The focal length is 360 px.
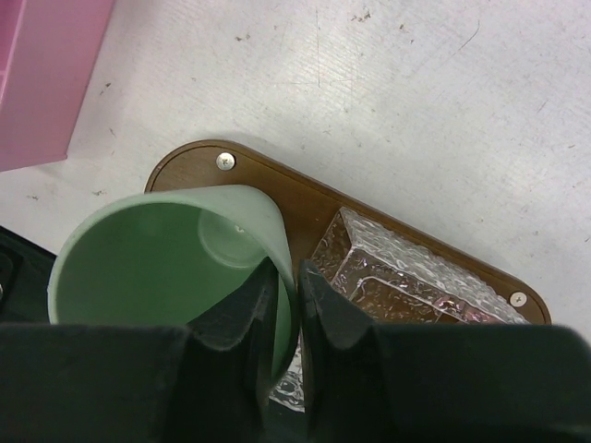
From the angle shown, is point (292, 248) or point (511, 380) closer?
point (511, 380)

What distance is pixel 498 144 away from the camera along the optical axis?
25.2cm

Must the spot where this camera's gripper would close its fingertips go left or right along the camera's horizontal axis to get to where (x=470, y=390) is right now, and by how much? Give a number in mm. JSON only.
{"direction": "right", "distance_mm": 18}

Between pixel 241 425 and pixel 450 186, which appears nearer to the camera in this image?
pixel 241 425

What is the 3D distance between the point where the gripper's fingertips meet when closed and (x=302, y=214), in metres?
0.100

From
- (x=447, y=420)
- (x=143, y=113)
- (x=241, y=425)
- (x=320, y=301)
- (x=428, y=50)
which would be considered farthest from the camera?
(x=143, y=113)

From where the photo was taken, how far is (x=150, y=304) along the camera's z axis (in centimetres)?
17.3

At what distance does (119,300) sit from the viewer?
15.7 centimetres

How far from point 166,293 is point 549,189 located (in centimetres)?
26.6

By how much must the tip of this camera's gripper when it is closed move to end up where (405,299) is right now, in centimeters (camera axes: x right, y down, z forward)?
(5.5, 1.8, 1.8)

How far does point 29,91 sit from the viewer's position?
20.5 cm

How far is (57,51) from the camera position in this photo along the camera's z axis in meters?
0.211

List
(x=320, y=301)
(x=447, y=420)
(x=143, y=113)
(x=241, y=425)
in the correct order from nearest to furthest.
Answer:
1. (x=447, y=420)
2. (x=241, y=425)
3. (x=320, y=301)
4. (x=143, y=113)

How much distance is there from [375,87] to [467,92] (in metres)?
0.062

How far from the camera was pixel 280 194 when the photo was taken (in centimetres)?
24.2

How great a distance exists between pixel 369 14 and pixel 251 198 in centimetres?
14.7

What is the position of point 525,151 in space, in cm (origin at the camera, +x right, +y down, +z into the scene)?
(16.3, -4.8, 25.2)

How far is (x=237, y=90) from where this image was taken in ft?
0.824

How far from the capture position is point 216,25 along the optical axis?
241 millimetres

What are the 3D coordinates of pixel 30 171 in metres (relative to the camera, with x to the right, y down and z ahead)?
(-0.201, -0.037, 0.274)

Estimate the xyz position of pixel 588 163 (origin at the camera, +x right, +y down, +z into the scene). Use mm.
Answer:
(207, -40, 252)

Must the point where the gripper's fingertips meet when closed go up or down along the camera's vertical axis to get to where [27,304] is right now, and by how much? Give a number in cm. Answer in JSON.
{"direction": "down", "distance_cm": 5.2}

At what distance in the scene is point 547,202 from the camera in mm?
260

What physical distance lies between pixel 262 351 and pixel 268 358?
0.071 feet

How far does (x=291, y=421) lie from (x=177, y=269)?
0.206 m

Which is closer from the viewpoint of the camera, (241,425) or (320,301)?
(241,425)

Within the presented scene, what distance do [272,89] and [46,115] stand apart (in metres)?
0.146
